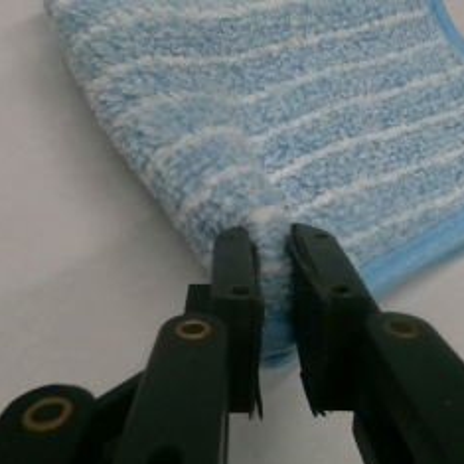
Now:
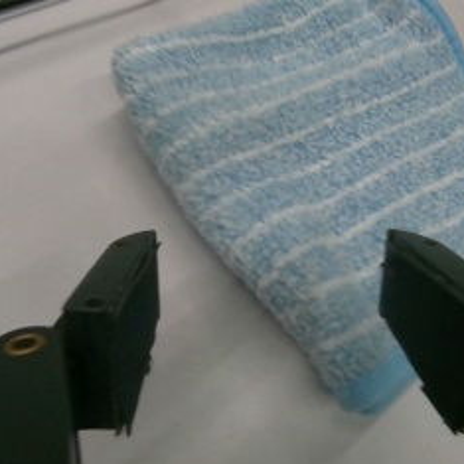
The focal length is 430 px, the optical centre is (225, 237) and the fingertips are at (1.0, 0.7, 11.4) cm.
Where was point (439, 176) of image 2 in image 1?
[385, 127]
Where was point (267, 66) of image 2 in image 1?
out of view
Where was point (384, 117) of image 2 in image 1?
[337, 53]
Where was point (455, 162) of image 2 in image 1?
[404, 114]
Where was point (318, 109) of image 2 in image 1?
[264, 33]
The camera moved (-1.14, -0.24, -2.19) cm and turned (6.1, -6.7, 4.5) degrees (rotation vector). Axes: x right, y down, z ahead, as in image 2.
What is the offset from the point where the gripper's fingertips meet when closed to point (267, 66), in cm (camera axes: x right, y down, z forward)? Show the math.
In image 1: out of view, so can't triangulate
Estimated depth ≈ 16.3 cm
Right of the camera = (x − centre x) × depth ÷ focal length = (267 − 225) × 16.3 ÷ 430 = 1.6 cm
Down from the camera = (y − centre y) × depth ÷ focal length = (66 − 237) × 16.3 ÷ 430 = -6.5 cm
Offset = (right, down, depth) − fingertips = (1.6, -6.5, 16.3) − (1.0, 0.7, 11.4) = (0.6, -7.2, 4.9) cm
Would closing now pinch that exact spot? no
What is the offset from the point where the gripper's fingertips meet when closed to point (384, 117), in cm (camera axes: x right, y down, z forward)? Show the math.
In image 1: (337, 53)
Lens distortion: small
Without the rotation = (337, 53) rotated by (-6.1, 6.7, -4.5) degrees = (374, 90)
Shift in y = 90 − 117 = -27 px
Pixels from centre = 90 − 237 = -147 px
Depth = (focal length × move down − pixels from centre × move ahead) ÷ shift = (430 × (-0.24) − (-147) × (-2.19)) ÷ (-27) = (-103.2 − 321.93) ÷ (-27) = -425.13 ÷ (-27) = 15.7 cm
Right of the camera = (x − centre x) × depth ÷ focal length = (384 − 225) × 15.7 ÷ 430 = 5.8 cm
Down from the camera = (y − centre y) × depth ÷ focal length = (117 − 237) × 15.7 ÷ 430 = -4.4 cm
Offset = (right, down, depth) − fingertips = (5.8, -4.4, 15.7) − (1.0, 0.7, 11.4) = (4.8, -5.1, 4.3) cm
Would closing now pinch that exact spot? no
